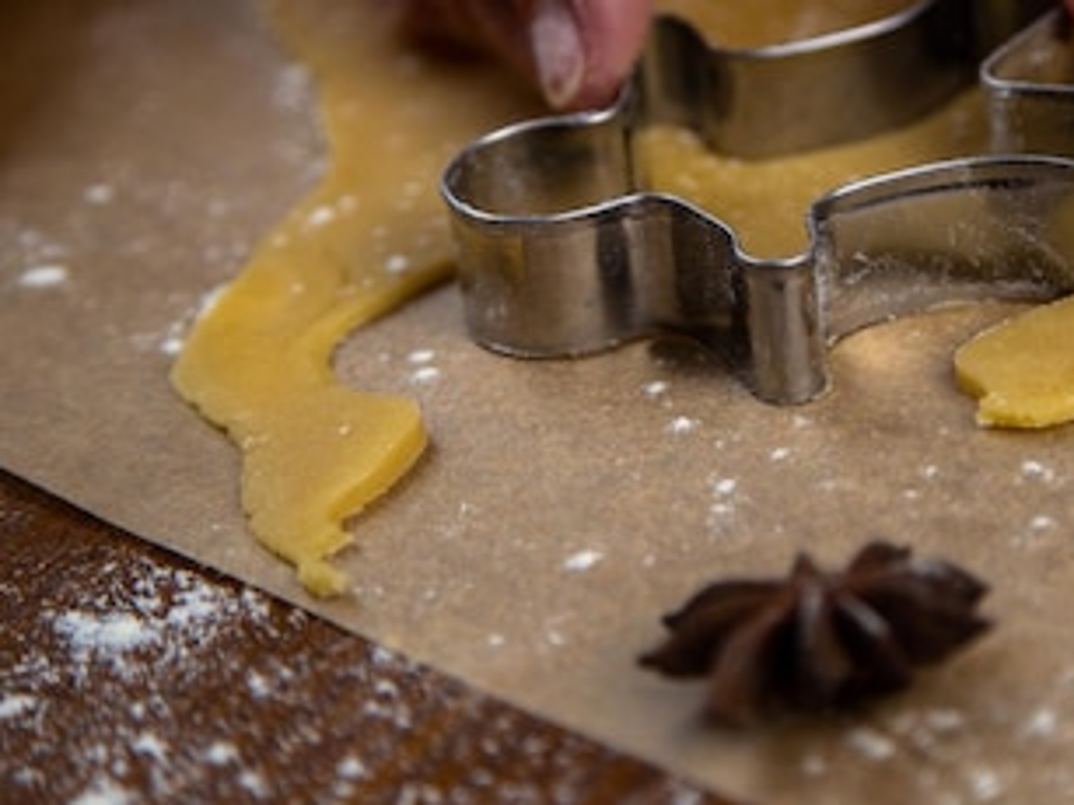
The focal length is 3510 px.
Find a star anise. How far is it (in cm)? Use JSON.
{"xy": [820, 631], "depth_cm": 29.7}
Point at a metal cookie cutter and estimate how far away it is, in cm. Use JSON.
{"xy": [865, 236], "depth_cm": 34.2}
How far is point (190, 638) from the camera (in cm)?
31.8
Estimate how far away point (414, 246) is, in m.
0.37
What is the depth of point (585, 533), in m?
0.32
